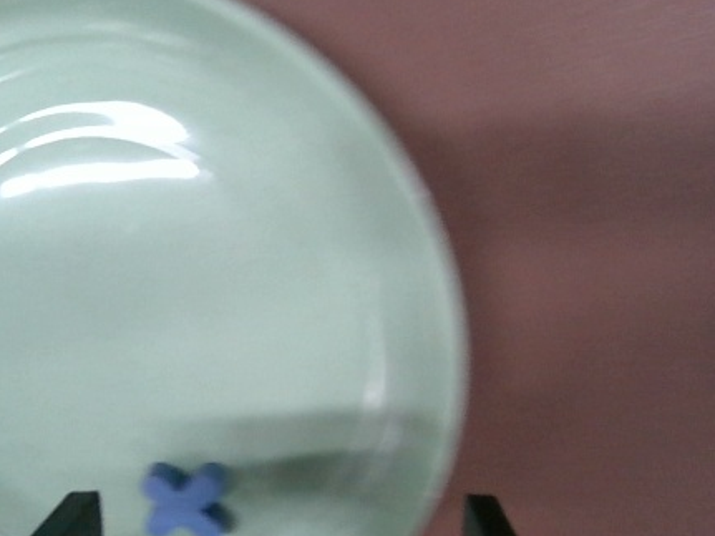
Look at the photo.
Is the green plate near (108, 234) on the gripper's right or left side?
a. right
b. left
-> b
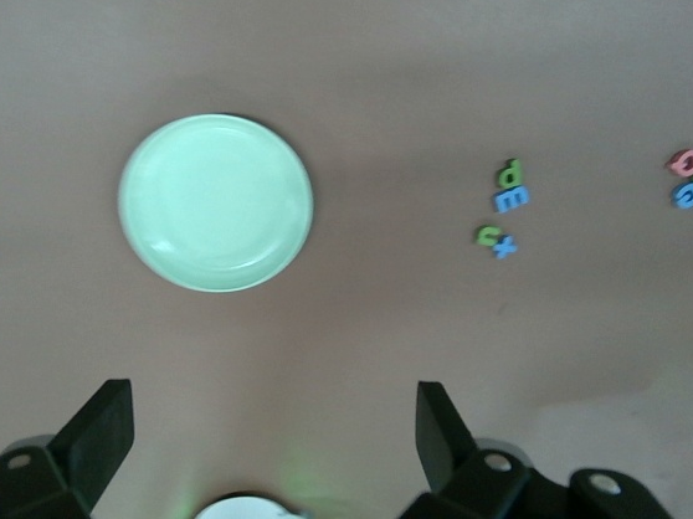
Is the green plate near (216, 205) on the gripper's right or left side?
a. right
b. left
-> b
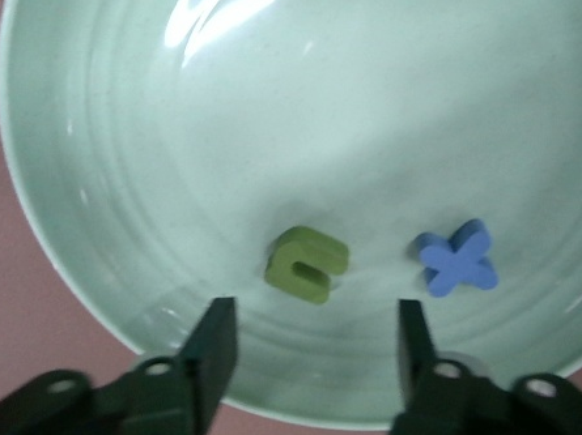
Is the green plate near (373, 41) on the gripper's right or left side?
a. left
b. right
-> b
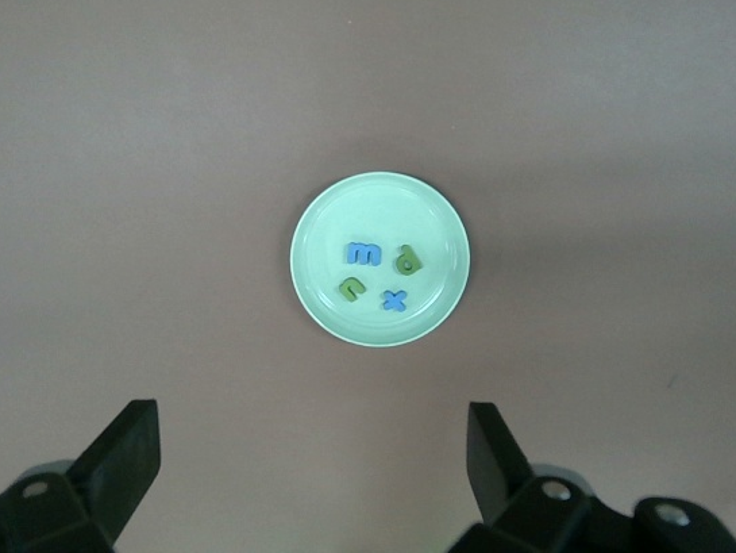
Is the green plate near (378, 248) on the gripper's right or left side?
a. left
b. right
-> b
